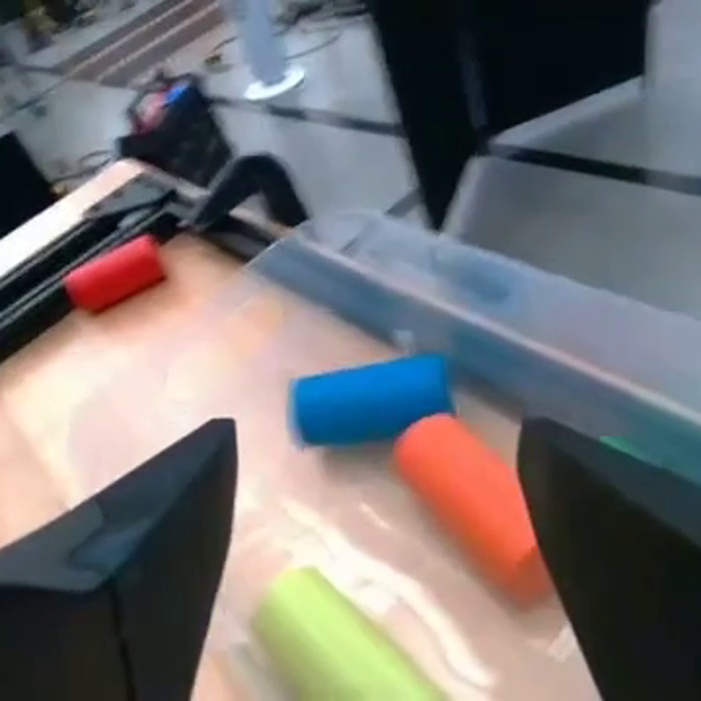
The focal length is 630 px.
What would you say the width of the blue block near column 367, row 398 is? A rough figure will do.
3 centimeters
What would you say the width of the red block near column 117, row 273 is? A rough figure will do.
3 centimeters
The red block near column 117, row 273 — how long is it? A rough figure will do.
6 centimeters
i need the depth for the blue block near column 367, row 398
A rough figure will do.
25 centimeters
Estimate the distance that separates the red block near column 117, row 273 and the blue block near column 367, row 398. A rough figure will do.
23 centimeters
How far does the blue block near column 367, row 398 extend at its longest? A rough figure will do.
6 centimeters
